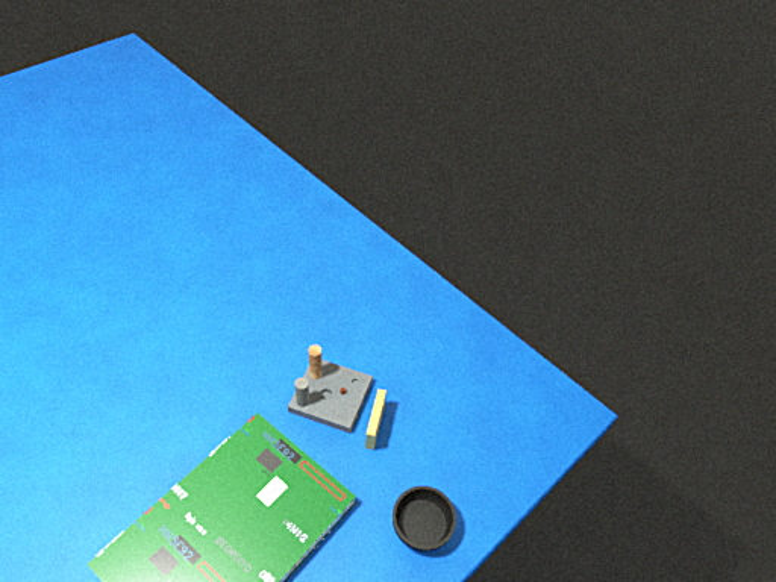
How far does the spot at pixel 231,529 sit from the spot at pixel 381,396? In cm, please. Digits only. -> 21
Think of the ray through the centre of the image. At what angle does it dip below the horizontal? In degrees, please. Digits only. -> 50
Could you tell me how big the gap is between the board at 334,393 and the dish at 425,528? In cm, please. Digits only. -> 10
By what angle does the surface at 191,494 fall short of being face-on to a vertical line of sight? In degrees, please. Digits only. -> 0
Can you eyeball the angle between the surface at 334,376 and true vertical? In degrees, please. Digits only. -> 90
